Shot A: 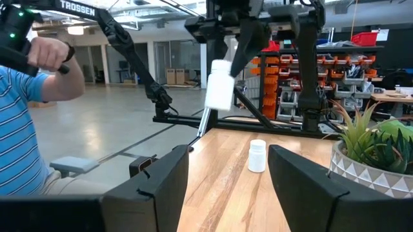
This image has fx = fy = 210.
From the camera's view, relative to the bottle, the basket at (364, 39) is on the right.
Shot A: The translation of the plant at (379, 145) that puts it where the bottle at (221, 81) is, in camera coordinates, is 19.7 cm to the left, 8.7 cm up and 3.8 cm forward.
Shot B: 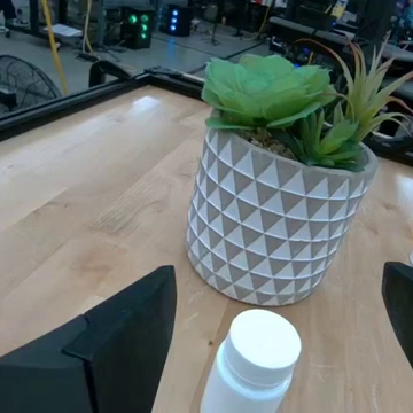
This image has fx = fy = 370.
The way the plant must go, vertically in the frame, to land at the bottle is down.
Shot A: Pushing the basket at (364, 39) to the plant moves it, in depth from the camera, closer
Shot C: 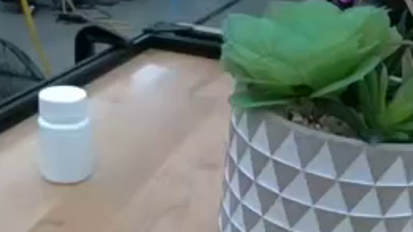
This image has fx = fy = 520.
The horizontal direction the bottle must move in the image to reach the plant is right.
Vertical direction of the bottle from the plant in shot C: down
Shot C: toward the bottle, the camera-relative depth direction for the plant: farther
